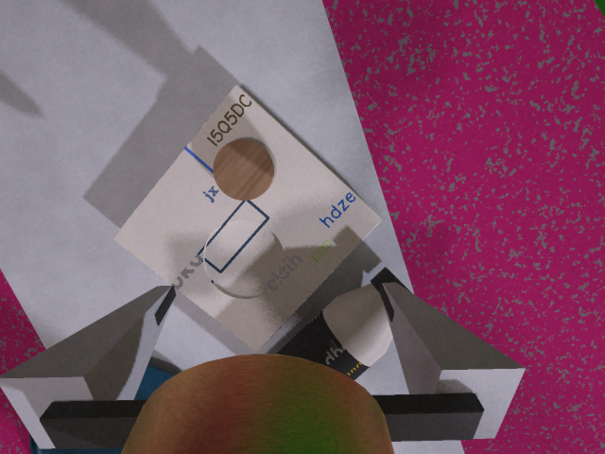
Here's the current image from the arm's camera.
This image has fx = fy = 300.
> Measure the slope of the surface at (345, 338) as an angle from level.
27 degrees
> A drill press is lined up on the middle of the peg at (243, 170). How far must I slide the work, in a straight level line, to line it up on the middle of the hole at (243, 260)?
6 centimeters
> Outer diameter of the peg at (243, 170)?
3 centimeters
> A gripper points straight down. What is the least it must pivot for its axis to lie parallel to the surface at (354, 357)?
87 degrees
